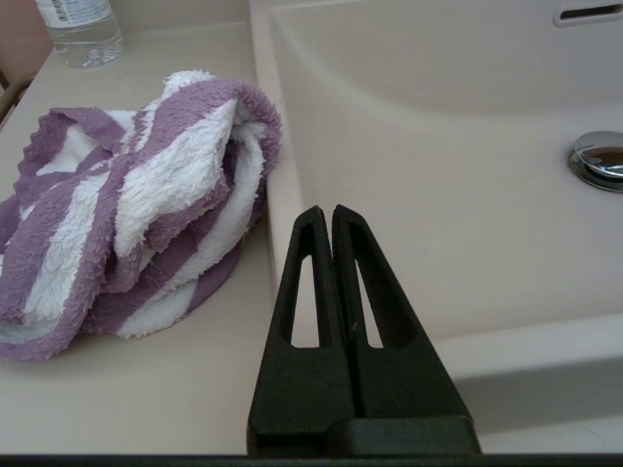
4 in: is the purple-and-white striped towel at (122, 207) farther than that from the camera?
yes
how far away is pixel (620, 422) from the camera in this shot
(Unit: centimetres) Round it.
around 18 cm
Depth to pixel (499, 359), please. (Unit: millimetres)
around 134 mm
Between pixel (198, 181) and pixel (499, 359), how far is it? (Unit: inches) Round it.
around 5 in
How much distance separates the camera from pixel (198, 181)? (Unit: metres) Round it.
around 0.15 m
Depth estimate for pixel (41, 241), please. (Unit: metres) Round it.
around 0.18 m
